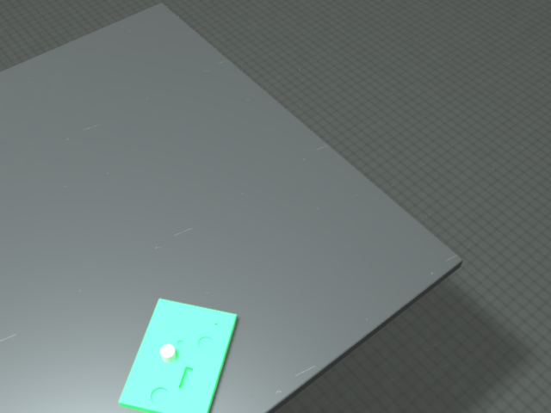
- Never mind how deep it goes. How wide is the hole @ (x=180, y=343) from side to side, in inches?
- ~0.5 inches
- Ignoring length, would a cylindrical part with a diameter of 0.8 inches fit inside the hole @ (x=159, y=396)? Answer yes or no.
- Yes
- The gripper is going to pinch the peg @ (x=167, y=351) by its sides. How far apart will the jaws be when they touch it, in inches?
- ~0.9 inches
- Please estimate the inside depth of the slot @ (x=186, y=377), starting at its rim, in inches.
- ~0.4 inches
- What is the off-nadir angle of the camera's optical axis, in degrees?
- ~38°
